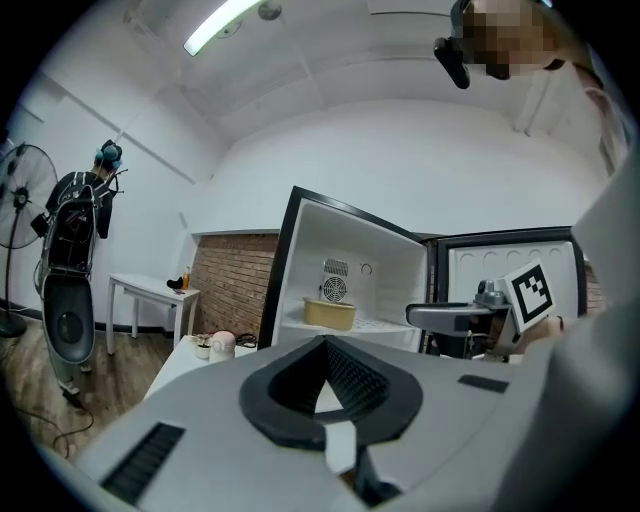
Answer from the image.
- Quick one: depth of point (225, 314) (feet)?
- 4.0 ft
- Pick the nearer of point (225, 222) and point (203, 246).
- Point (225, 222)
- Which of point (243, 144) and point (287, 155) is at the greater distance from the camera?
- Point (243, 144)
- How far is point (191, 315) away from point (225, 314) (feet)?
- 1.9 ft
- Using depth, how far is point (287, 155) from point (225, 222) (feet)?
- 3.0 ft
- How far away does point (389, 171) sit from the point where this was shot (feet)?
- 2.9 ft
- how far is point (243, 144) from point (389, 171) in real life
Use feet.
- 7.3 ft
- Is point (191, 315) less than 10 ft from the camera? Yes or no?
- Yes
